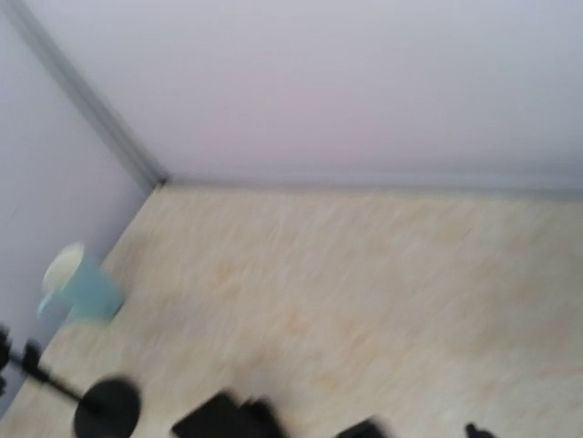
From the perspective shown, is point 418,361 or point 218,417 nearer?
point 218,417

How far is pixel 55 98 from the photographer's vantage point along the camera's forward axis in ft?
2.551

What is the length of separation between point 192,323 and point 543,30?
0.554 meters

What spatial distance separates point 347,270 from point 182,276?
0.272 meters

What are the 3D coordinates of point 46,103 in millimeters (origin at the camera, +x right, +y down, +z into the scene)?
(-431, -207, 766)

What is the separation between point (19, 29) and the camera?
2.308 ft

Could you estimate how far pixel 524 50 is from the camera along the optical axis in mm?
425

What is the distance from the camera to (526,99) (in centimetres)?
46.7

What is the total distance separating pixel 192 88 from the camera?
698 millimetres

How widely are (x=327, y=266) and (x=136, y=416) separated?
315mm

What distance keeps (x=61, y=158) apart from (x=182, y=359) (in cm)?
45.6

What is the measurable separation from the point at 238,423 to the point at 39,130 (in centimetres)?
63.6

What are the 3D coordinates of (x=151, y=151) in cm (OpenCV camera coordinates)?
(-27.1, -13.4, 90.5)

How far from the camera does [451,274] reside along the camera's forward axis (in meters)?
0.506

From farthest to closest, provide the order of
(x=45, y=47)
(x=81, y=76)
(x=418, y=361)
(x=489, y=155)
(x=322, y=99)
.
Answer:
1. (x=81, y=76)
2. (x=45, y=47)
3. (x=322, y=99)
4. (x=489, y=155)
5. (x=418, y=361)

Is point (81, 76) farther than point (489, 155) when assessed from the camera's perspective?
Yes

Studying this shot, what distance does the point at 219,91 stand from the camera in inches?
26.69

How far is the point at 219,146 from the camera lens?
788 mm

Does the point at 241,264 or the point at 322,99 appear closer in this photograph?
the point at 322,99

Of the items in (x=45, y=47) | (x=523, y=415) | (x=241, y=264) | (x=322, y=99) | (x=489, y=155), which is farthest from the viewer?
(x=45, y=47)

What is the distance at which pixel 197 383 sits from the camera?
559 millimetres

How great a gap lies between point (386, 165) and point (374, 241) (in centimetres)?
12.5

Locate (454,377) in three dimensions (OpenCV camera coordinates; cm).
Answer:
(16.4, 15.5, 42.9)
